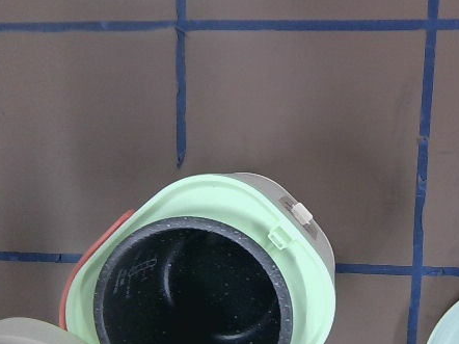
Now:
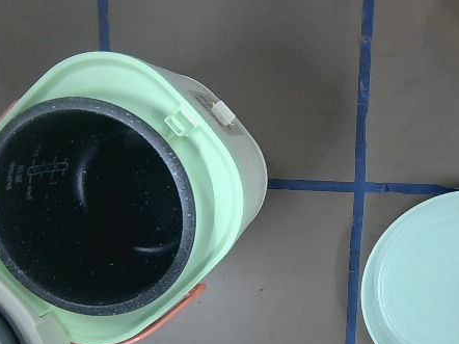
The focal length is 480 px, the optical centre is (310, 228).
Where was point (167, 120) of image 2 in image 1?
[270, 235]
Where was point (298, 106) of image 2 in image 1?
[360, 197]
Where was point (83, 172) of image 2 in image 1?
[168, 265]
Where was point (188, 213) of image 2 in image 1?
[286, 318]
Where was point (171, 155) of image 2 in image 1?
[274, 267]
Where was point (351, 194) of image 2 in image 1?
[409, 278]
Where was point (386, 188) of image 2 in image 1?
[443, 272]
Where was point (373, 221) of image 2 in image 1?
[430, 303]
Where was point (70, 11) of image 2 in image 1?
[150, 113]
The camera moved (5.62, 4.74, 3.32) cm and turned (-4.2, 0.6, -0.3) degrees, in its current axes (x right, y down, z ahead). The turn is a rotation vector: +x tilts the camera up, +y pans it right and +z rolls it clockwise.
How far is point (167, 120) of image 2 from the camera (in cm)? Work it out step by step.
Match in image 1: (270, 235)
Lens distortion: small
Corrected for the turn = (270, 235) rotated by (4.2, -0.6, 0.3) degrees = (265, 200)
Parallax in x = 265 − 167 = 98 px
Pixels from centre = 265 − 310 = -45 px
Depth = (focal length × move right − pixels from centre × move ahead) ÷ parallax = (480 × 5.62 − (-45) × 3.32) ÷ 98 = (2697.6 − (-149.4)) ÷ 98 = 2847 ÷ 98 = 29.1 cm
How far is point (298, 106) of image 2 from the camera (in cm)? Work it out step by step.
Match in image 1: (360, 197)
Lens distortion: small
Corrected for the turn = (360, 197) rotated by (4.2, -0.6, 0.3) degrees = (356, 162)
Parallax in x = 356 − 298 = 58 px
Pixels from centre = 356 − 310 = 46 px
Depth = (focal length × move right − pixels from centre × move ahead) ÷ parallax = (480 × 5.62 − 46 × 3.32) ÷ 58 = (2697.6 − 152.72) ÷ 58 = 2544.88 ÷ 58 = 43.9 cm
